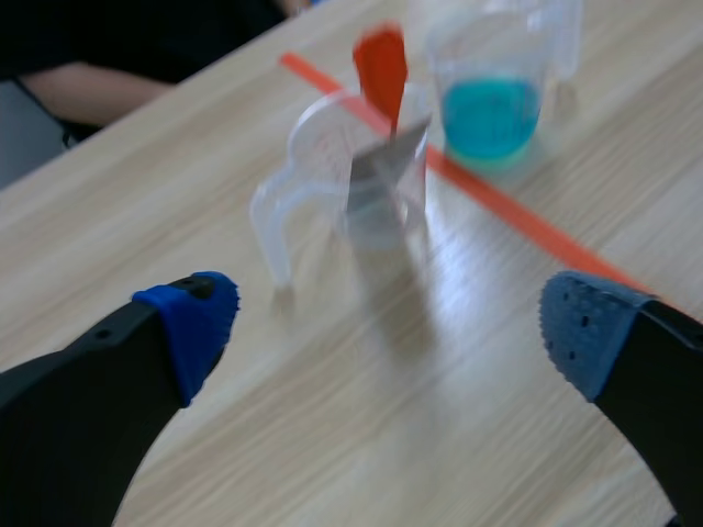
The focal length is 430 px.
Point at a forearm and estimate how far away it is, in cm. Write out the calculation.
Location: (84, 93)
Edge pixels: (86, 123), (99, 67)
Apparent span = √((99 − 86)² + (123 − 67)²) = 57 px
Physical span ≈ 8.6 cm
Distance = focal length × physical span / apparent span = 430 × 8.6 / 57 = 64.9 cm
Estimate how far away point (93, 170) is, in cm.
47.1
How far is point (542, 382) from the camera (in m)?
0.261
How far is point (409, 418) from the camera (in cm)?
26.6
